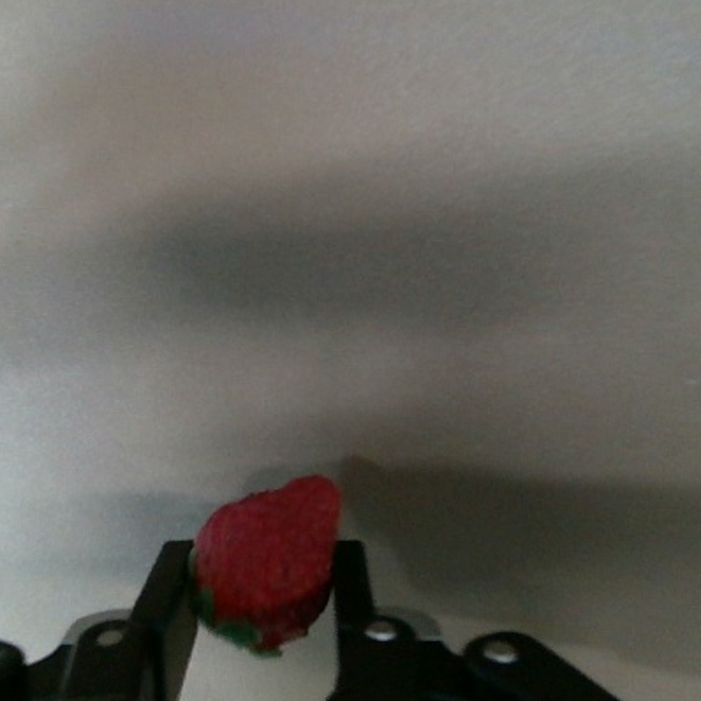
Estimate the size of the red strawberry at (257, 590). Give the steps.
Actual size ~ 3.1 cm
Edge pixels: (250, 648), (271, 491)
Size in pixels = sqrt((271 - 250)**2 + (648 - 491)**2) = 158 px
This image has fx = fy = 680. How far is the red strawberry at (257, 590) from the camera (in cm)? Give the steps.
Distance from the camera = focal length * actual size / size in pixels = 680 * 3.1 / 158 = 13.3 cm
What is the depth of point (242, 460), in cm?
16.5
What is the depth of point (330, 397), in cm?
14.8
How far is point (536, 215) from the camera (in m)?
0.116
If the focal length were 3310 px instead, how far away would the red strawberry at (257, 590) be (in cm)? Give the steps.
Distance from the camera = focal length * actual size / size in pixels = 3310 * 3.1 / 158 = 64.9 cm
